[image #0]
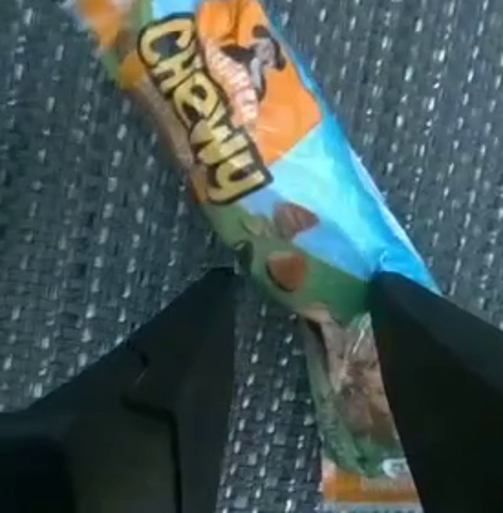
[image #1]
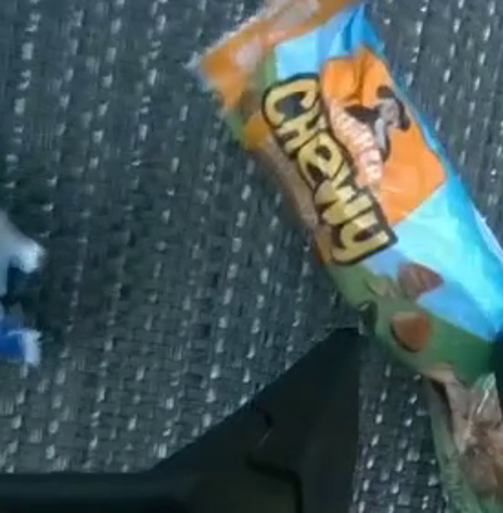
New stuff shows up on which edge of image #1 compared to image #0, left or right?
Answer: left
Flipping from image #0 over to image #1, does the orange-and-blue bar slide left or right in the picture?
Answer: right
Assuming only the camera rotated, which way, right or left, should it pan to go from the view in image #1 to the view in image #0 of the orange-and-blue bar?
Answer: right
